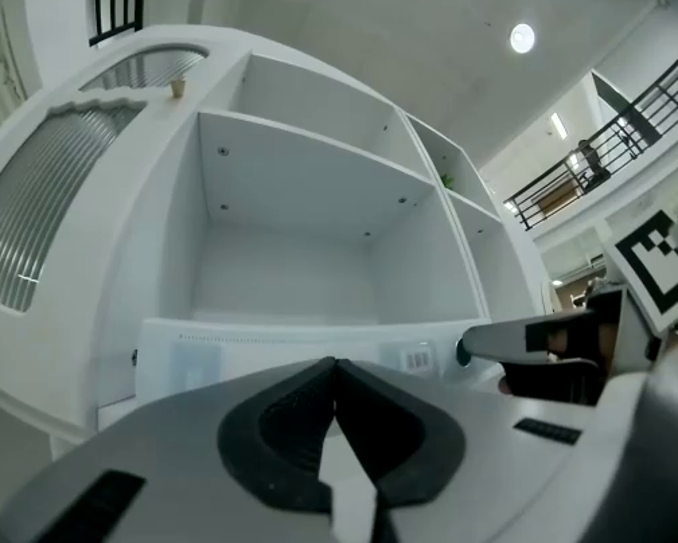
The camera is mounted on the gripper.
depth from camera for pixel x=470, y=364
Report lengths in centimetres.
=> 19.9 cm.
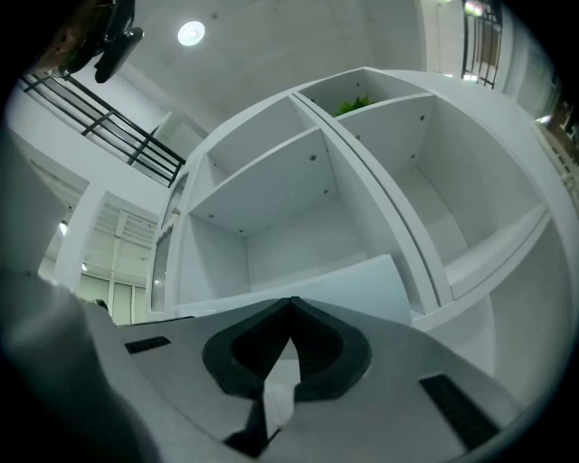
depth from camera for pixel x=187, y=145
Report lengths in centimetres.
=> 234.8 cm.
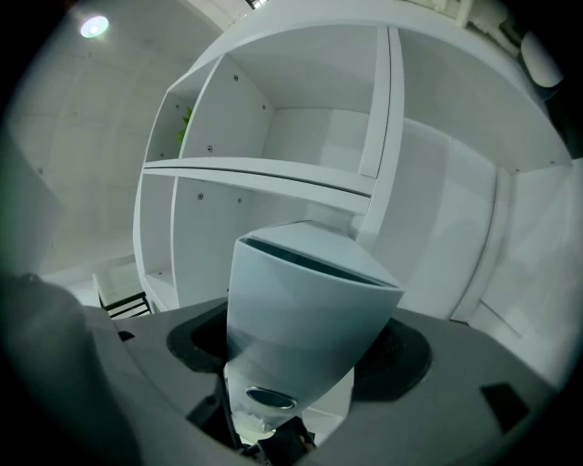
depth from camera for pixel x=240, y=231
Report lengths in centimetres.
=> 40.9 cm.
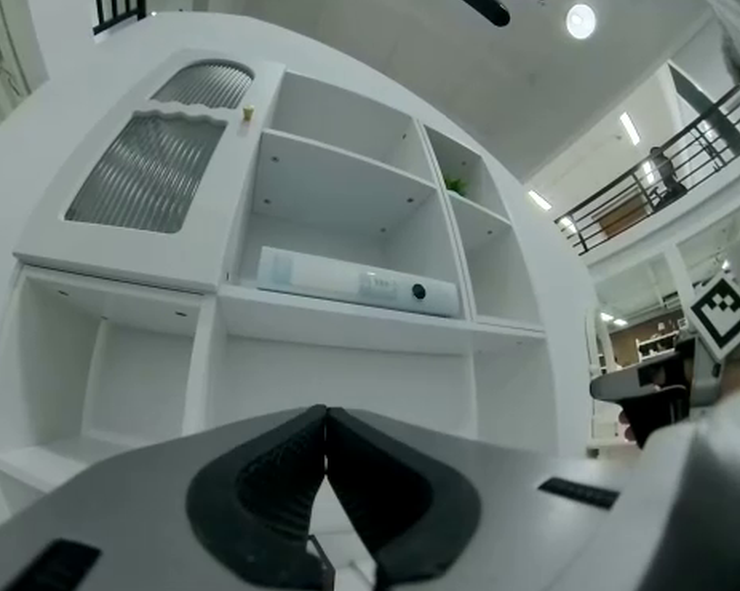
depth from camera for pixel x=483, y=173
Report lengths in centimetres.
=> 75.7 cm.
